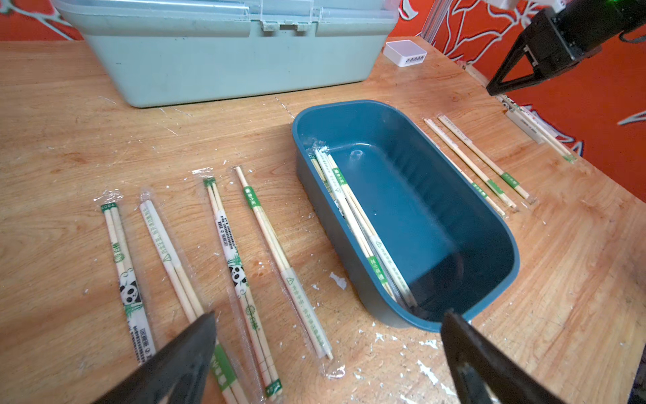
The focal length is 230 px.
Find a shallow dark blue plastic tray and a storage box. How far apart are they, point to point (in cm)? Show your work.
Shallow dark blue plastic tray: pixel (449, 241), depth ~ 27.4 cm
Storage box: pixel (178, 51), depth ~ 25.5 cm
Gap in the image plane ~ 37.8 cm
Depth gap = 27.4 - 25.5 = 1.9 cm
Distance = sqrt(gap in the image plane**2 + depth gap**2) = sqrt(37.8**2 + 1.9**2) = 37.8 cm
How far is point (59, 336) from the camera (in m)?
0.16
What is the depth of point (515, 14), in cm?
57.5
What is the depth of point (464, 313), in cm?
16.5
